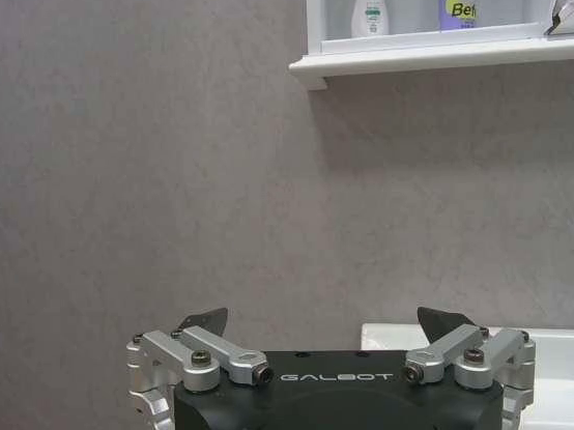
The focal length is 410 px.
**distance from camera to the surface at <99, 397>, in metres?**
0.771 m.

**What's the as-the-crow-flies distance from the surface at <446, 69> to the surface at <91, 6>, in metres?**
0.572 m.

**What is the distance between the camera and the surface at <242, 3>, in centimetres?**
62.4 cm.

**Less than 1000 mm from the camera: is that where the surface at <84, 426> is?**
Yes.

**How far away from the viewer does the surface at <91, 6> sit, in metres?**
0.678 m.

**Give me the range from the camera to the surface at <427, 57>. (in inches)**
18.1 in.

